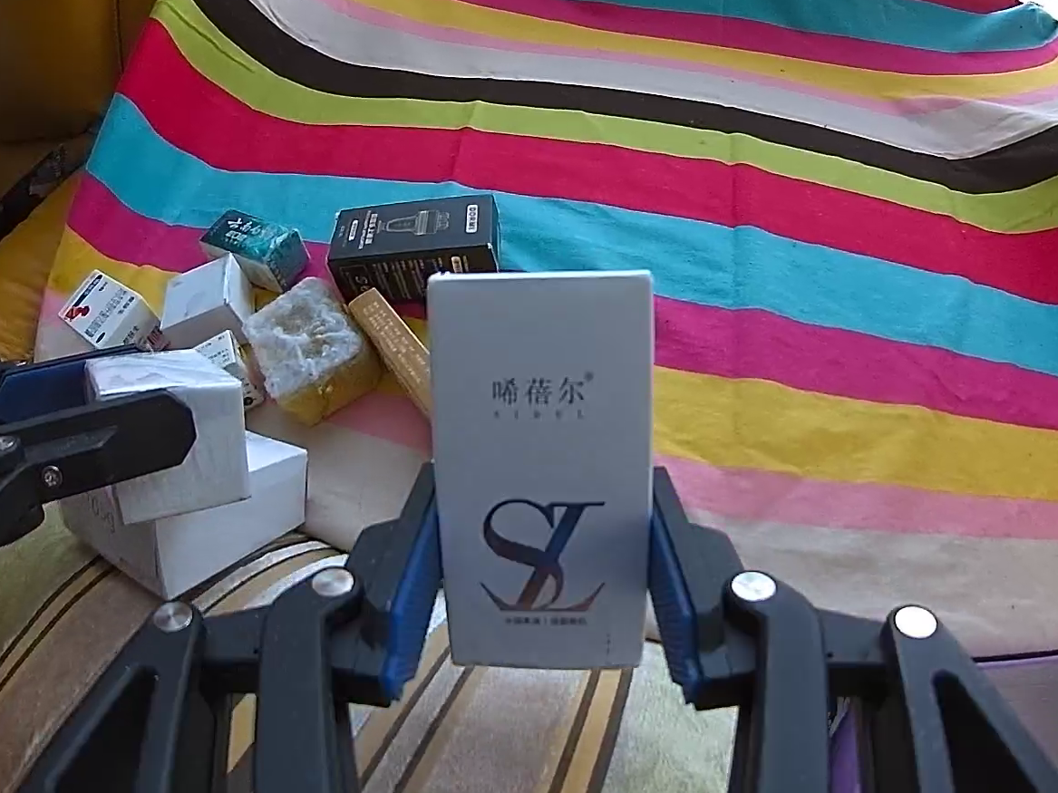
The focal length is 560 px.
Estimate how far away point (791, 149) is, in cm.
36.6
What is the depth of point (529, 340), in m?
0.097
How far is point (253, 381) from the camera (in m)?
0.247
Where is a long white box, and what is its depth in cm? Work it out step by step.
Position in the image: (539, 360)
Edges: (436, 472), (651, 469)
Apparent span = √((651 − 436)² + (472 − 469)²) = 215 px
Physical span ≈ 3.9 cm
Depth = focal length × physical span ÷ apparent span = 560 × 3.9 ÷ 215 = 10.2 cm
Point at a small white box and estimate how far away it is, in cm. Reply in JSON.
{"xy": [172, 556], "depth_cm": 13.4}
